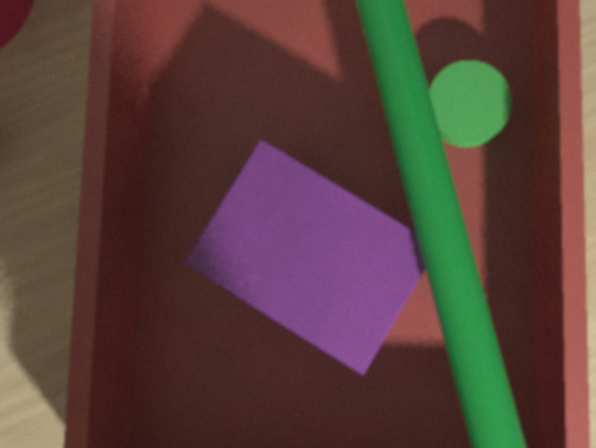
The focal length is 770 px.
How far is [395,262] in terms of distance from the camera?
1.303 feet

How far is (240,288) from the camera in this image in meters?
0.405

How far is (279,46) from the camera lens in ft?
1.557

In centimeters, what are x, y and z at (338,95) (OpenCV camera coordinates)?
(2.5, -7.9, 47.0)

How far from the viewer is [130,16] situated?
439 millimetres

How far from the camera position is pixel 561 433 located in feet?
1.294

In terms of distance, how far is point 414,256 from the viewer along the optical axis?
396 mm

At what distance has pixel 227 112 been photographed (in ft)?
1.566

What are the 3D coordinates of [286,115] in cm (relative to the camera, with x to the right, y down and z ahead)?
(-0.7, -6.7, 47.4)

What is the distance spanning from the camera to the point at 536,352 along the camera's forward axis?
45.5cm

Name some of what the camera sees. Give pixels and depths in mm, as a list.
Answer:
- cylinder (470,102): 438 mm
- box (309,256): 402 mm
